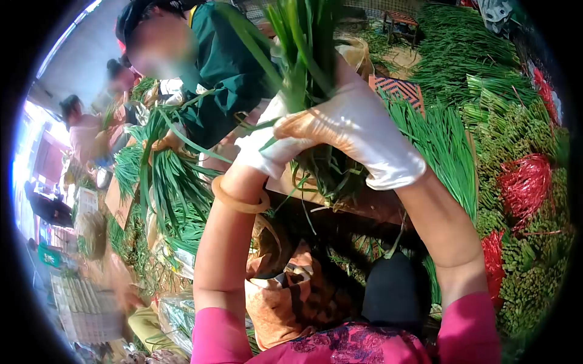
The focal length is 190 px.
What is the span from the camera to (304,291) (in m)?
0.408

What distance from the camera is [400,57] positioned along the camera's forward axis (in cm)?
117.6

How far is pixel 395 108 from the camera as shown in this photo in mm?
525

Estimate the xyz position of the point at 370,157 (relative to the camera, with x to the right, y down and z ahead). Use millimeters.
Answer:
(58, -20, 141)

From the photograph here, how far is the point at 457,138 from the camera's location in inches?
17.31

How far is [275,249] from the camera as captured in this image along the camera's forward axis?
0.617 metres

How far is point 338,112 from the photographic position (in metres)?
0.134

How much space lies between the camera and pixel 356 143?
139 millimetres

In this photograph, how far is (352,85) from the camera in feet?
0.424

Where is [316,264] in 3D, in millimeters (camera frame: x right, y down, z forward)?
(66, 300, 639)

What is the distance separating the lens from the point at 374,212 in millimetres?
457

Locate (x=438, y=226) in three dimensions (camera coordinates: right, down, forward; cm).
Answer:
(15.4, 4.9, 15.9)
